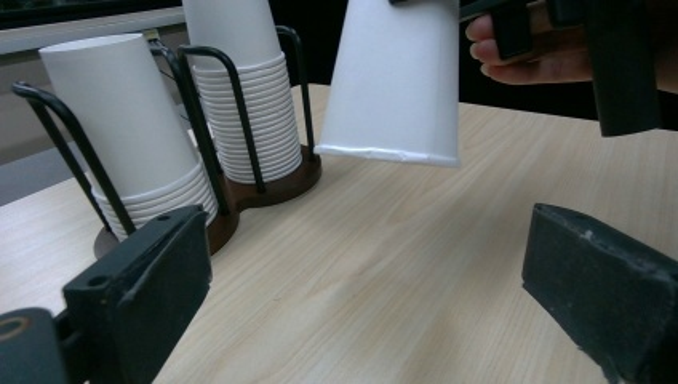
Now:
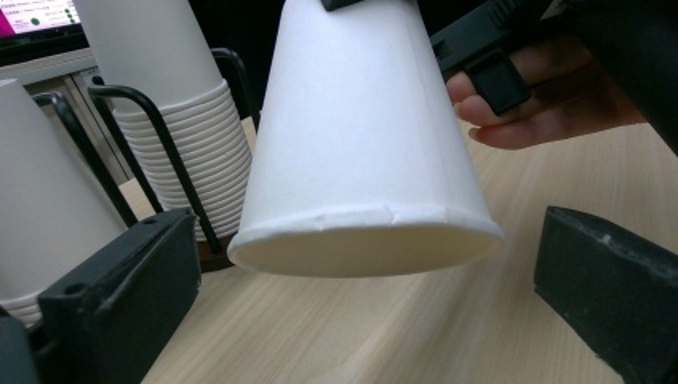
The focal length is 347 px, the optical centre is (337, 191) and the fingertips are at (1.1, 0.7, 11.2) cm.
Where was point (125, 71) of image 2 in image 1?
[211, 35]
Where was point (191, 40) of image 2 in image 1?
[262, 16]
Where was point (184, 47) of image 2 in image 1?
[257, 21]
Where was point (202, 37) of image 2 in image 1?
[270, 14]
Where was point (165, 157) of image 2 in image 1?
[234, 109]
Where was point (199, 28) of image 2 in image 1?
[268, 7]
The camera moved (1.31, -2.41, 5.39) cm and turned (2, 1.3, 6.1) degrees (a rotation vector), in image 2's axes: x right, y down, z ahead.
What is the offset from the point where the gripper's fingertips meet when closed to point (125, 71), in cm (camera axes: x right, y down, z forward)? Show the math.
In image 1: (211, 35)
Lens distortion: small
With the camera's turn undone = (211, 35) rotated by (-2, -1.3, -6.1) degrees = (189, 63)
Shift in x = 189 − 125 = 64 px
Pixels from centre = 189 − 337 = -148 px
Depth = (focal length × move right − pixels from centre × move ahead) ÷ shift = (347 × 1.31 − (-148) × 5.39) ÷ 64 = (454.57 − (-797.72)) ÷ 64 = 1252.29 ÷ 64 = 19.6 cm
Right of the camera = (x − centre x) × depth ÷ focal length = (125 − 337) × 19.6 ÷ 347 = -12.0 cm
Down from the camera = (y − centre y) × depth ÷ focal length = (71 − 191) × 19.6 ÷ 347 = -6.8 cm
Offset = (right, down, depth) − fingertips = (-12.0, -6.8, 19.6) − (1.1, 0.7, 11.2) = (-13.1, -7.5, 8.4) cm
Between the fingers? no
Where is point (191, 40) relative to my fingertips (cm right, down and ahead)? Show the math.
In image 1: (262, 16)
Lens distortion: small
With the camera's turn undone = (262, 16) rotated by (-2, -1.3, -6.1) degrees = (238, 39)
Shift in x = 238 − 191 = 47 px
Pixels from centre = 238 − 337 = -99 px
Depth = (focal length × move right − pixels from centre × move ahead) ÷ shift = (347 × 1.31 − (-99) × 5.39) ÷ 47 = (454.57 − (-533.61)) ÷ 47 = 988.18 ÷ 47 = 21.0 cm
Right of the camera = (x − centre x) × depth ÷ focal length = (191 − 337) × 21.0 ÷ 347 = -8.8 cm
Down from the camera = (y − centre y) × depth ÷ focal length = (40 − 191) × 21.0 ÷ 347 = -9.1 cm
Offset = (right, down, depth) − fingertips = (-8.8, -9.1, 21.0) − (1.1, 0.7, 11.2) = (-9.9, -9.8, 9.8) cm
Between the fingers? no
